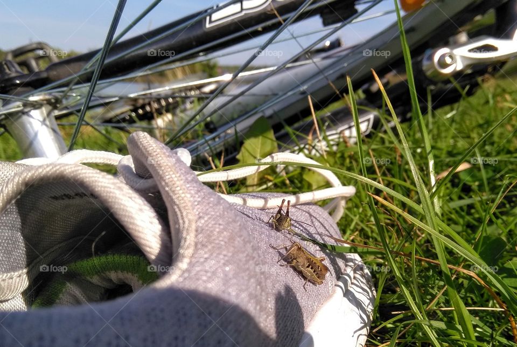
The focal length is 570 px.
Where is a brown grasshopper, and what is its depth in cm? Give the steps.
Position in the image: (305, 263)
Edges: (270, 244), (324, 278)
Size in the image = √((324 − 270)² + (278 − 244)²) = 64 px
True size ≈ 2.2 cm
Distance = focal length × true size / size in the image = 570 × 2.2 / 64 = 19.6 cm
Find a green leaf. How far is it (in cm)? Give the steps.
Position in the image: (257, 147)
Edges: (247, 186), (264, 117)
Size in the image = √((264 − 247)² + (186 − 117)²) = 71 px
True size ≈ 4.2 cm
Distance = focal length × true size / size in the image = 570 × 4.2 / 71 = 33.7 cm
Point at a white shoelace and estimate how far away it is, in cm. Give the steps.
Position in the image: (224, 175)
Edges: (16, 161), (353, 194)
Size in the image = √((353 − 16)² + (194 − 161)²) = 339 px
True size ≈ 13.1 cm
Distance = focal length × true size / size in the image = 570 × 13.1 / 339 = 22.0 cm
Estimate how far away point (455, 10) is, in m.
0.31
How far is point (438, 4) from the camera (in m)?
0.32
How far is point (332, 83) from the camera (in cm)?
35.4
